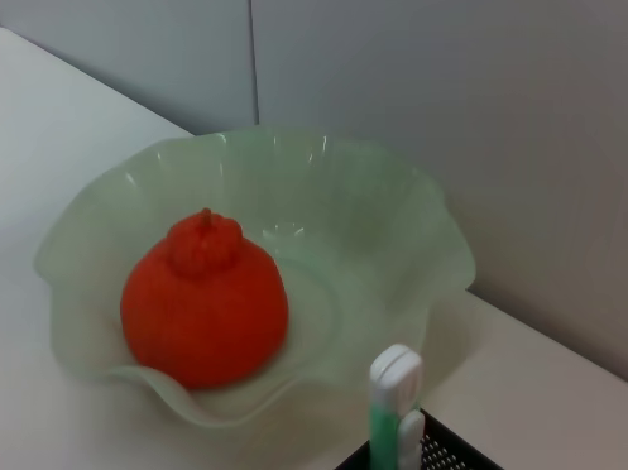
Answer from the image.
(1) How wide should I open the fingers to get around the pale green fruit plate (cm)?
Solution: 20.6
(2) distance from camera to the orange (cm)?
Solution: 35.2
